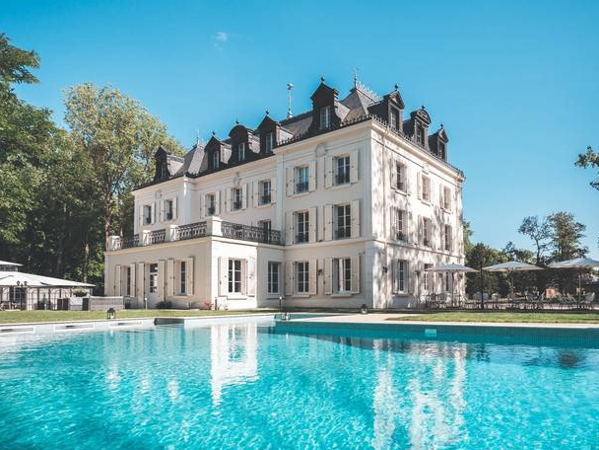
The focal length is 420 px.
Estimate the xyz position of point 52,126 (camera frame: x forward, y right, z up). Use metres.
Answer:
(19.64, -10.46, 4.23)

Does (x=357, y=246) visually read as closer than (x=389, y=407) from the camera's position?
No

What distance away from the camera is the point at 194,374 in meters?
7.24

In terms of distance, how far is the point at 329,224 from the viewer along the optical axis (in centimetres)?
2085

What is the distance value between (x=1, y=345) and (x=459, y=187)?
77.4ft

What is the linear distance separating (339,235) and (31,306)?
17073 millimetres

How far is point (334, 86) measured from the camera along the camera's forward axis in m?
21.3

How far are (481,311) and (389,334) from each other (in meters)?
6.40

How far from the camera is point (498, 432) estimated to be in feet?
13.1

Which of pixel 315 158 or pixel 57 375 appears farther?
pixel 315 158

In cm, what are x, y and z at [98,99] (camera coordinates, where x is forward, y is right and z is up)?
(3241, -1423, 905)

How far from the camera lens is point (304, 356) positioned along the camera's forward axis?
343 inches

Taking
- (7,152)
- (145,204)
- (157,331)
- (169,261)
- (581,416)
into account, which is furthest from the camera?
(145,204)

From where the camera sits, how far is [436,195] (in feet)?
78.7

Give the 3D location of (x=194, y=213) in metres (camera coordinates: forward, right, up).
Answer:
(27.92, -6.49, 0.74)

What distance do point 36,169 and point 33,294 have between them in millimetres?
8410

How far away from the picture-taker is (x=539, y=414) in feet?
14.5

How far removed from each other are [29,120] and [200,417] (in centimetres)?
1832

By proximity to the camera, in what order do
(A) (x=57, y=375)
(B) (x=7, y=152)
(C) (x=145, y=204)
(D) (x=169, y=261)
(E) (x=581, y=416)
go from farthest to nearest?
1. (C) (x=145, y=204)
2. (D) (x=169, y=261)
3. (B) (x=7, y=152)
4. (A) (x=57, y=375)
5. (E) (x=581, y=416)

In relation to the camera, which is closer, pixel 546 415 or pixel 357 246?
pixel 546 415

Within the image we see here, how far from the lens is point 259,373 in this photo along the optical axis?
7.20 meters

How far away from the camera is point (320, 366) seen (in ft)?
25.0

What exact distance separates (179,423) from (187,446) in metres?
0.71
